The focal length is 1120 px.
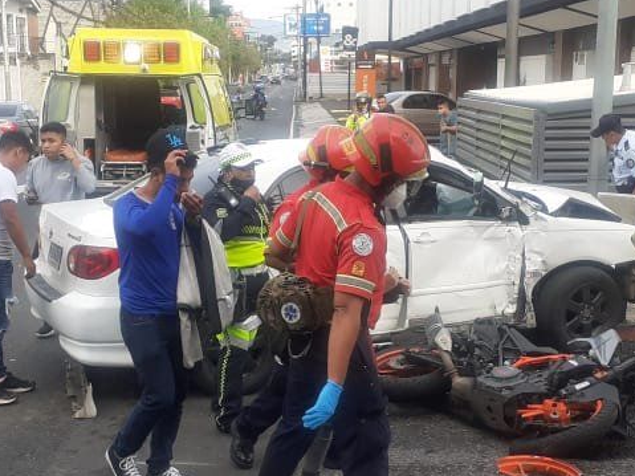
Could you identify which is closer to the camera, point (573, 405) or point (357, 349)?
point (357, 349)

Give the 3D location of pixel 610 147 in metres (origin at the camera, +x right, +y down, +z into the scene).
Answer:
(2.58, -0.79, 9.87)

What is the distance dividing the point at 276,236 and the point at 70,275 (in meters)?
2.58

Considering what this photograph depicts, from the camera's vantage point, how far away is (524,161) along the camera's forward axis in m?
11.3

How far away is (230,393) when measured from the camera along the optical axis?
20.6 ft

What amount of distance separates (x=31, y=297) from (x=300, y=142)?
2267 mm

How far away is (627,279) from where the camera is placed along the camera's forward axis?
8.13 meters

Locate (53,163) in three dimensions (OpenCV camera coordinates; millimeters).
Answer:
(-1917, -537, 8275)

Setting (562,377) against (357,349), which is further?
(562,377)

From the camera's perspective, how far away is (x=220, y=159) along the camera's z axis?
6.77m

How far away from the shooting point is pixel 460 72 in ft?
170

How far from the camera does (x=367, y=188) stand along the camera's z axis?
433 cm

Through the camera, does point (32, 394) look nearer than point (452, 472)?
No

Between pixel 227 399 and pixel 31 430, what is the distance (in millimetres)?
1222

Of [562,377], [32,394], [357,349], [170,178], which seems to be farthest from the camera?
[32,394]

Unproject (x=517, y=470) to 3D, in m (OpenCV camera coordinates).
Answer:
(1.04, 1.20, 5.76)

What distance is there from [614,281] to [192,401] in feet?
10.2

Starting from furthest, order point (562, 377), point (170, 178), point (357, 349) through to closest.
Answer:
1. point (562, 377)
2. point (170, 178)
3. point (357, 349)

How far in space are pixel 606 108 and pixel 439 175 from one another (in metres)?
3.32

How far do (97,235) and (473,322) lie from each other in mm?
2405

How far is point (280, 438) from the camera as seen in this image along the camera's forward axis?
4723mm

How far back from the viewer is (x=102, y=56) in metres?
15.5

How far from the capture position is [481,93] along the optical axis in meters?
15.5
